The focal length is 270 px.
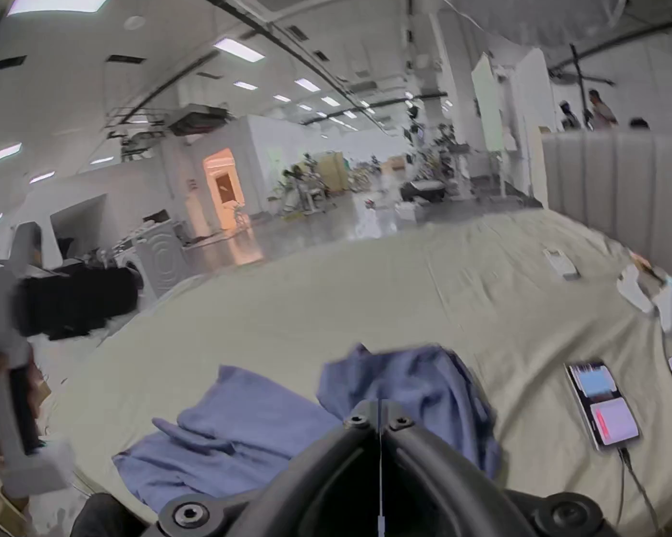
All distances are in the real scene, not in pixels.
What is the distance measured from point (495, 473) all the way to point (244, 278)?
3.550 ft

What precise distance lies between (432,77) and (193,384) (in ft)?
27.623

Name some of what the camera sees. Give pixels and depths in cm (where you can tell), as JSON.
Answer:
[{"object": "padded headboard", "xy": [667, 216]}, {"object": "blue short-sleeved shirt", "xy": [299, 421], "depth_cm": 36.0}]

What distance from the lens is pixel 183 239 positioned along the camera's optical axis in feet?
24.635

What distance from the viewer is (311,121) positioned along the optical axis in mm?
7309

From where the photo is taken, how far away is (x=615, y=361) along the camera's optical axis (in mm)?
241

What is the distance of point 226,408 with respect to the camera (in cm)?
41.9

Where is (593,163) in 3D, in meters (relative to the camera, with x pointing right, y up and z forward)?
(0.782, 0.355, 0.547)

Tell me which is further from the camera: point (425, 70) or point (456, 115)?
point (425, 70)

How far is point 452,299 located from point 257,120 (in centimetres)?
838.3

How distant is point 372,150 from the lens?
23.774ft

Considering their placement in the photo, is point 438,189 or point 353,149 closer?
point 438,189

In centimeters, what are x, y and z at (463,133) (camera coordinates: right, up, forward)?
(260.7, 296.3, 498.0)

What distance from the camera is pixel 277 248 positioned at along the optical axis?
3.973 meters

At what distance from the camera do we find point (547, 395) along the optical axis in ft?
0.854

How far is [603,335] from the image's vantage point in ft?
0.965

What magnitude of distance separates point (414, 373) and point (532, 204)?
347.3 cm

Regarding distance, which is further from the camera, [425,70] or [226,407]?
[425,70]
